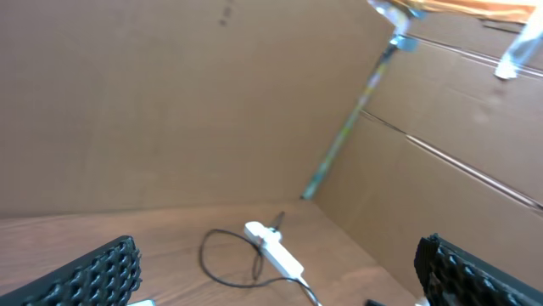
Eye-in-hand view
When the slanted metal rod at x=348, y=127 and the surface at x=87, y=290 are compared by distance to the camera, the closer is the surface at x=87, y=290.
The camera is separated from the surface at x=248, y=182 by 94 centimetres.
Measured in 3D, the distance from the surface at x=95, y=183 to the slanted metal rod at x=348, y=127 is 91 centimetres.
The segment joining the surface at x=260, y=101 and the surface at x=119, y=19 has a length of 39 centimetres.
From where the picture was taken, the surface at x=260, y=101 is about 79 centimetres away.
